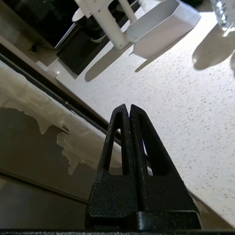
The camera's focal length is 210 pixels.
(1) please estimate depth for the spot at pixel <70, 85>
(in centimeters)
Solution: 69.2 cm
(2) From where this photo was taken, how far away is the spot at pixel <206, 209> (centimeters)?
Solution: 29.0 cm
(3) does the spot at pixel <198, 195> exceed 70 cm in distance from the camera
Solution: no
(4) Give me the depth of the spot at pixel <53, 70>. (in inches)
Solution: 33.3 in
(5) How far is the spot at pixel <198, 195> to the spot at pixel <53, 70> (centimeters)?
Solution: 72.5 cm
